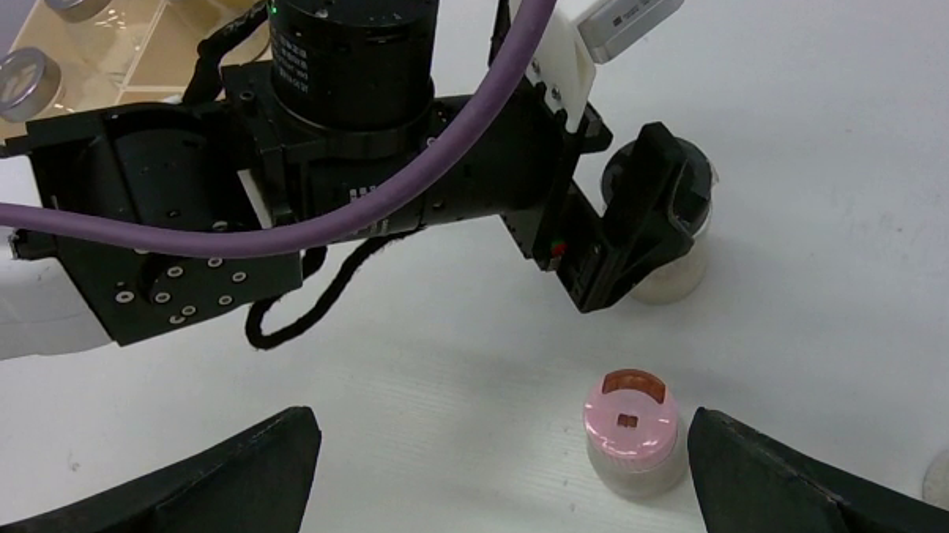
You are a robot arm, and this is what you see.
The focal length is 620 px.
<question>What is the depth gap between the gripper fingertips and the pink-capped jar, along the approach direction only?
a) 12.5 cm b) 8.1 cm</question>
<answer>b) 8.1 cm</answer>
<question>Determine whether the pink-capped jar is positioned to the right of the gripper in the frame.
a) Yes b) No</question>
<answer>a) Yes</answer>
